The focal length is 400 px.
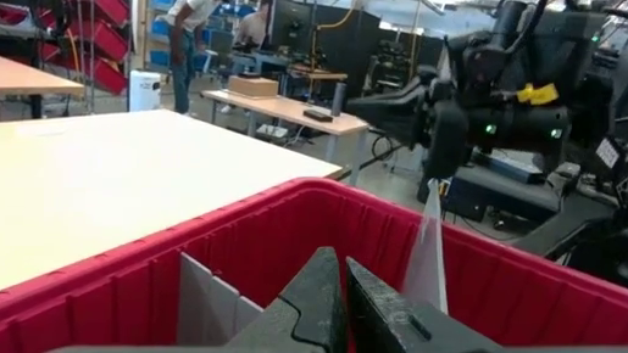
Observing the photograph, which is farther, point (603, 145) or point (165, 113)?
point (165, 113)

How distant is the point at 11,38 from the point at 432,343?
2703 mm

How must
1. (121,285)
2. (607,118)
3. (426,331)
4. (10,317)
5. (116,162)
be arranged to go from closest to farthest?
(426,331) < (10,317) < (121,285) < (607,118) < (116,162)

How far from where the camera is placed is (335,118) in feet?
8.722

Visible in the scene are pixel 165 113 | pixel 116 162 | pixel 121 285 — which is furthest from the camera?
pixel 165 113

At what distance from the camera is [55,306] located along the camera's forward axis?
9.29 inches

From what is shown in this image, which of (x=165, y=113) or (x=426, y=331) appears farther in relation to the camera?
(x=165, y=113)

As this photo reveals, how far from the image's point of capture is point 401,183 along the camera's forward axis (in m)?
3.694

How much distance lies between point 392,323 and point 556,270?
1.256 feet

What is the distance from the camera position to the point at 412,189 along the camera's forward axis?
141.28 inches

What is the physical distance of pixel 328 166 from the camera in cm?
114.2

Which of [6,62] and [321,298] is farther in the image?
[6,62]

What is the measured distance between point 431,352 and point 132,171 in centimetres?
89.2

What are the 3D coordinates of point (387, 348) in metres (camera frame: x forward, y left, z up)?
(0.064, -0.012, -0.029)

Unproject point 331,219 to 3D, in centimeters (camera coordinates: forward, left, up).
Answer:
(49.1, -2.1, -5.4)

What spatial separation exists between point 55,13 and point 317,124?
1.656 meters

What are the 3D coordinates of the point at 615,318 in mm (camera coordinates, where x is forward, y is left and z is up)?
(344, -263, -124)

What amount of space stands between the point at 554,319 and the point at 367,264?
0.631 feet

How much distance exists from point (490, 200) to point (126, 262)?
2.893 ft

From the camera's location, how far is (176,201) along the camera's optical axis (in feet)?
2.441

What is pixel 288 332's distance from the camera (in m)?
0.061

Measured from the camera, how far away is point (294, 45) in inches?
157.58

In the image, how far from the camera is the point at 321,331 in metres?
0.062
